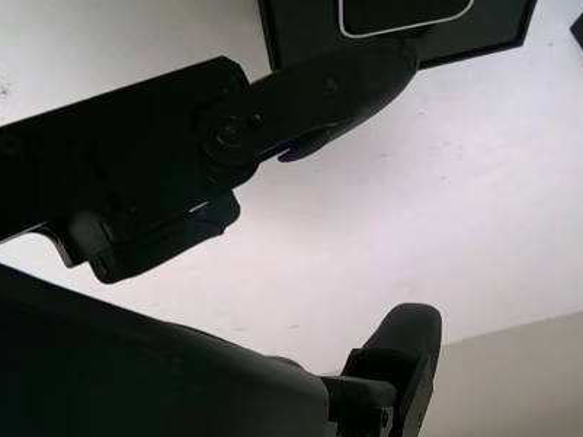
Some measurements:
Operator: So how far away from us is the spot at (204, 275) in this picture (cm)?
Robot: Roughly 36.6 cm.
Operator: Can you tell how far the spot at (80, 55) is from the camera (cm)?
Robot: The camera is 20.7 cm from the spot at (80, 55).
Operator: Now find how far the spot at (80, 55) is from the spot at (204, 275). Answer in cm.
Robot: 18.6 cm or so.
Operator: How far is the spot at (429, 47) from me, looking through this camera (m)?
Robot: It's 0.190 m away.
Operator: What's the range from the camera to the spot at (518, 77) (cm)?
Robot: I'd say 25.7 cm.
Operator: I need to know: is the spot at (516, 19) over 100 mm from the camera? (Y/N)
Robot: Y
